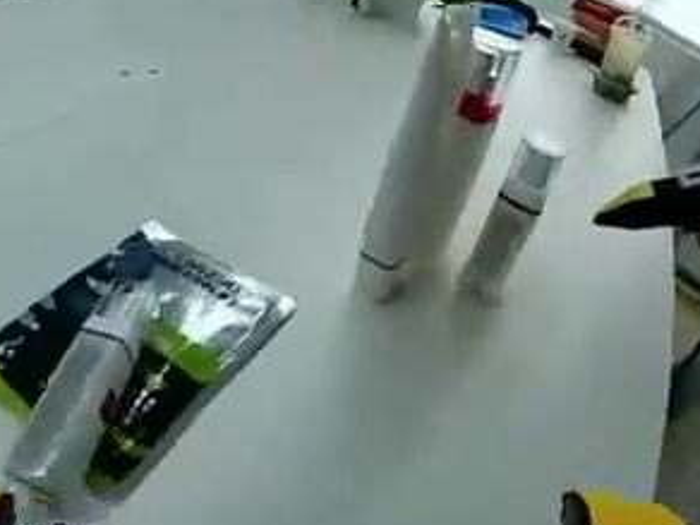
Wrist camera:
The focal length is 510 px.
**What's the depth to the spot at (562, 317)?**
360 mm

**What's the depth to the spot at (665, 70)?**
1844 mm

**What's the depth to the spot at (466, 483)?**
243 mm

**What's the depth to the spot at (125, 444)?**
211 mm

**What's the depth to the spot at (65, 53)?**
536 mm

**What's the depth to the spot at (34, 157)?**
364 mm

